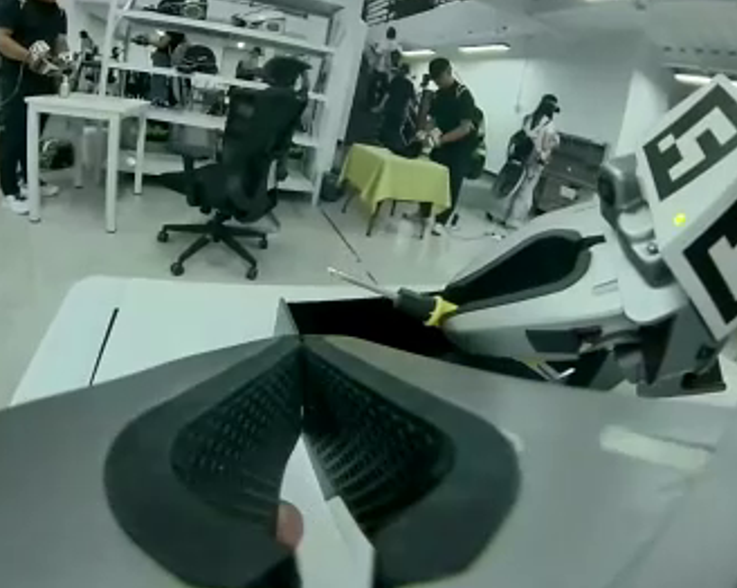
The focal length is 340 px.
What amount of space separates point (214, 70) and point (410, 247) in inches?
86.87

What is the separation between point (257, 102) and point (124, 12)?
1672 mm

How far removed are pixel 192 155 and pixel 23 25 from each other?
135.7 cm

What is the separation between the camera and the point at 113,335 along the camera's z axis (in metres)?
0.23

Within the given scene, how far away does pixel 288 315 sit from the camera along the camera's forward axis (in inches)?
9.56

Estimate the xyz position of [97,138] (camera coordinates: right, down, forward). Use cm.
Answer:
(-224.5, -115.6, 203.3)

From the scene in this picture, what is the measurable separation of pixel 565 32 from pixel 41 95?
20.130ft

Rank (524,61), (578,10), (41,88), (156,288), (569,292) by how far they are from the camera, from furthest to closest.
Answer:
(524,61)
(578,10)
(41,88)
(156,288)
(569,292)

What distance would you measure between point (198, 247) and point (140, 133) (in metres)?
1.21

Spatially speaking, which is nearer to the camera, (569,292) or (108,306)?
(569,292)

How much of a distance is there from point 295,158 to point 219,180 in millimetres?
2062

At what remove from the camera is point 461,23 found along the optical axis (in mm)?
4390

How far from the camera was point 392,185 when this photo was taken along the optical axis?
2.45m

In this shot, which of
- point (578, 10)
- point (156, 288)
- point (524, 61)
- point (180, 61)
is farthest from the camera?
point (524, 61)

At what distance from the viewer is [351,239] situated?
2588 mm

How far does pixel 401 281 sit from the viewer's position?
2233 mm

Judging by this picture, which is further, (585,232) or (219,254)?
(219,254)

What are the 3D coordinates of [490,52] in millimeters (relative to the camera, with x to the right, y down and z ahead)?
(2323, -3922, 4775)

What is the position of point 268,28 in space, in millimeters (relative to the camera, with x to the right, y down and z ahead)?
(-752, -2095, 2043)

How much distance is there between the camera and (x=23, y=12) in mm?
787

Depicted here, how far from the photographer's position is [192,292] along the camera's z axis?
12.34 inches

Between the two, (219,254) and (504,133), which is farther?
(504,133)

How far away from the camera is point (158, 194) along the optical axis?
225.7 cm
